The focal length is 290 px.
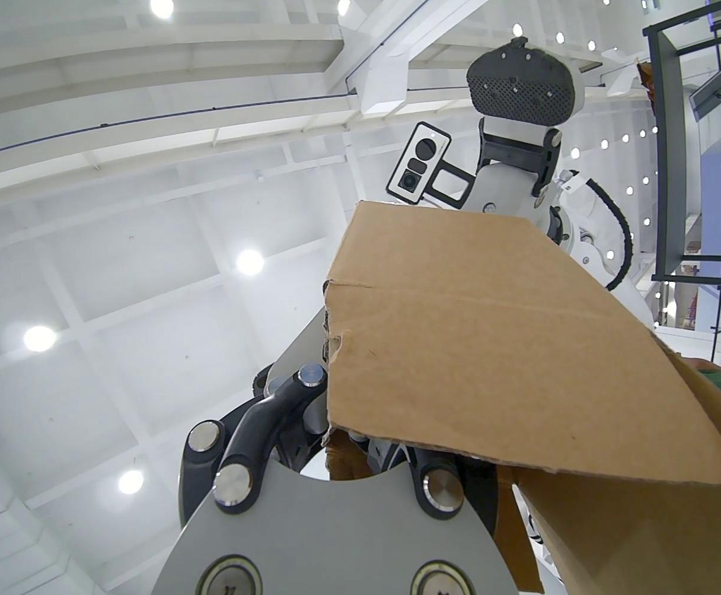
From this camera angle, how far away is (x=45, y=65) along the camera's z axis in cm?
199.8

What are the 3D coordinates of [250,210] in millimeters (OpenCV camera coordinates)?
(-1449, -1082, 3558)

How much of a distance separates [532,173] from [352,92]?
423.3cm

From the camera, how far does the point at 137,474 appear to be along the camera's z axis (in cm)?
368.9

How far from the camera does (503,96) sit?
14.0 cm

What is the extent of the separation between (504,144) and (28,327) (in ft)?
16.018

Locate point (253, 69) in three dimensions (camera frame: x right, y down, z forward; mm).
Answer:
(-1279, -2682, 3180)

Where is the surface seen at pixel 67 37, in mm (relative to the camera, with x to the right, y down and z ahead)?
(-2380, -2138, 1930)

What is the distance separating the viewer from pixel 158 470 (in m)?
3.776

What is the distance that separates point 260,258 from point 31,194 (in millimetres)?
2344

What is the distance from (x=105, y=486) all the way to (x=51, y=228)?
3407 mm

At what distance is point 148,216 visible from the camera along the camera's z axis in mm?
3165

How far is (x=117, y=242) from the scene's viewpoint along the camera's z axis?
3105mm

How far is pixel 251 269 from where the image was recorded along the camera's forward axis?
3.685 meters

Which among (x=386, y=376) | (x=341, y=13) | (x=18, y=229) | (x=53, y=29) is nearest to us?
(x=386, y=376)

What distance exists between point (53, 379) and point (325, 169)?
4.270 metres

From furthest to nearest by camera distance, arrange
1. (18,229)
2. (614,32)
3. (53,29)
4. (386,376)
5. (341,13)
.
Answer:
(614,32)
(341,13)
(18,229)
(53,29)
(386,376)

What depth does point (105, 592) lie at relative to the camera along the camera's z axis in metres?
3.489

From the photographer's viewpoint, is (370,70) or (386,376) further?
(370,70)

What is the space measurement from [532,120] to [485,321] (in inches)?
4.97

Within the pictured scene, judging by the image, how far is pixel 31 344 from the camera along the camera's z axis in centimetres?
301.6

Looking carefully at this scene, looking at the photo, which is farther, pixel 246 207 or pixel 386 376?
pixel 246 207

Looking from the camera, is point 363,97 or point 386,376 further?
point 363,97
